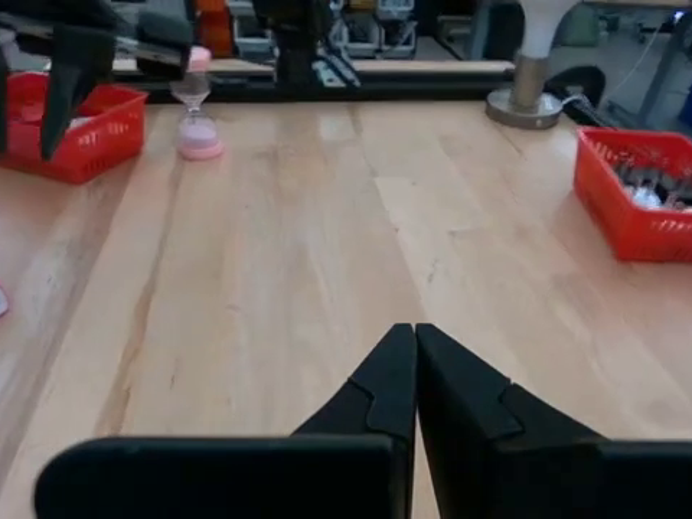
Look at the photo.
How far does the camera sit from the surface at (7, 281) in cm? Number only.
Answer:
33.7
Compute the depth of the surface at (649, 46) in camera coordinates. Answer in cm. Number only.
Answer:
315.6
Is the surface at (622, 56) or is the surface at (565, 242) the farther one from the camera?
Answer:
surface at (622, 56)
